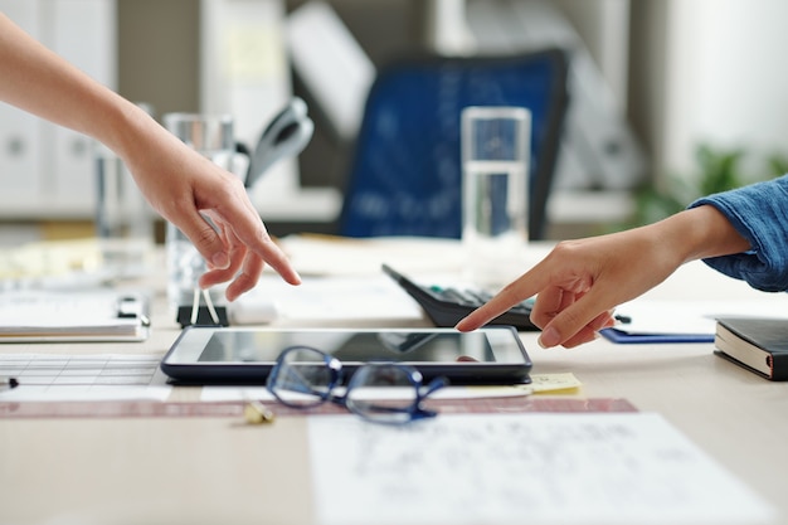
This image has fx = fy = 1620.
Could you tell me the width of the drinking glass of water at <495, 191>? Tell me briefly.
About 6.4 cm, judging by the image.
Please, the length of the tablet computer? Tell me briefly.
Somewhere around 24.1 cm.
Identify the one closer to the camera: the handwritten note at <520, 474> or the calculator. Tell me briefly.
The handwritten note is in front.
longest dimension the drinking glass of water at <495, 191>
Tell me briefly.
17.6 cm end to end.
For this image, determine the depth of the tablet computer. Tell me briefly.
109.2 cm, roughly.
